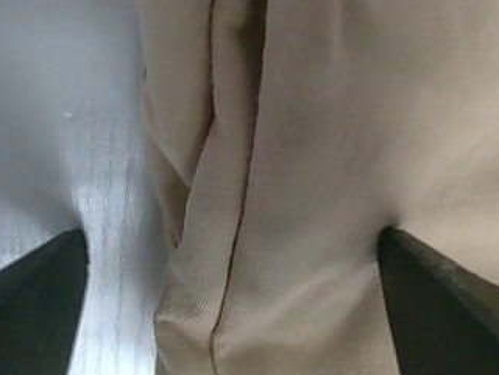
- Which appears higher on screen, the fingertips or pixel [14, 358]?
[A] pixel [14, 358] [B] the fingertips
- [B]
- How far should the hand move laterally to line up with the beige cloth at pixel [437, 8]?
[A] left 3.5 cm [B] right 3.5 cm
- [B]
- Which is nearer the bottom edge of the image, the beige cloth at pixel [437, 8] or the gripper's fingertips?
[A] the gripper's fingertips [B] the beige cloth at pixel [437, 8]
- [A]
